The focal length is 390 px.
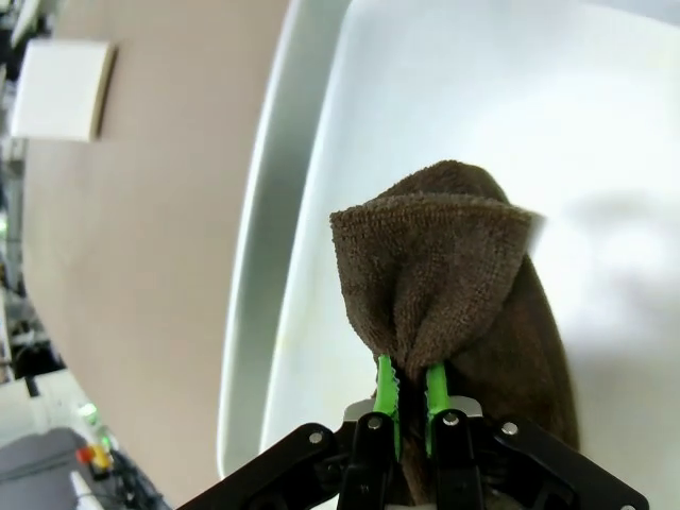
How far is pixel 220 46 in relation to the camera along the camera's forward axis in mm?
223

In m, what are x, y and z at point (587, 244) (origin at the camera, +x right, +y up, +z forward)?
(0.092, 0.008, 0.121)

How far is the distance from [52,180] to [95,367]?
0.293 metres

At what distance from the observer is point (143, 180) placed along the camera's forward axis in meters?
0.283

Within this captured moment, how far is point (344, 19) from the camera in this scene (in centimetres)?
16.9

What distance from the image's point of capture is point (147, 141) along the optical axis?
11.00 inches

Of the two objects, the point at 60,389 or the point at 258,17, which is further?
the point at 60,389

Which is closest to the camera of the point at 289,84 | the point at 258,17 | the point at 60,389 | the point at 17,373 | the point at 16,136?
the point at 289,84

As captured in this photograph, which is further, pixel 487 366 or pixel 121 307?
pixel 121 307

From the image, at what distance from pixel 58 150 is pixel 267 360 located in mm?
477

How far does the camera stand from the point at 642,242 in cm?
10.9

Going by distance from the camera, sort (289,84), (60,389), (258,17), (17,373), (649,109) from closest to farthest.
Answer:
1. (649,109)
2. (289,84)
3. (258,17)
4. (60,389)
5. (17,373)

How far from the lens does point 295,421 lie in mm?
207

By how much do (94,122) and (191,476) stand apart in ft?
1.185

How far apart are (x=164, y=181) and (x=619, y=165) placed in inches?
10.95

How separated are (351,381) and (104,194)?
0.307 m

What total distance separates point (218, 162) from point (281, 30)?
0.291ft

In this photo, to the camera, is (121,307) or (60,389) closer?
(121,307)

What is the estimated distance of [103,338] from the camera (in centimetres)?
36.3

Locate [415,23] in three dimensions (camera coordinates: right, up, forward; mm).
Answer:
(37, 110, 150)

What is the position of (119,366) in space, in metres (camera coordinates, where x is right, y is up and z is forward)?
(-0.218, -0.101, 0.344)

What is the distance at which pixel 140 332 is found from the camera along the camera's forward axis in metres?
0.304

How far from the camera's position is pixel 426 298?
126 millimetres
